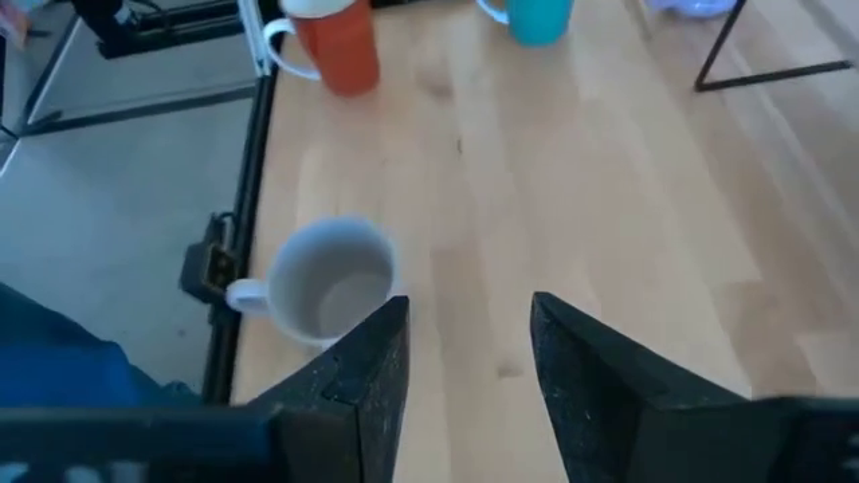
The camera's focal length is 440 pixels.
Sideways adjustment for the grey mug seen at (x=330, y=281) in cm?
left 10.2
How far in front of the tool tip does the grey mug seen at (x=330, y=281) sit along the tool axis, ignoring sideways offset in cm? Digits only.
26.6
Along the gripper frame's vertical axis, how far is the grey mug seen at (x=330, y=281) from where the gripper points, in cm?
down 11.9
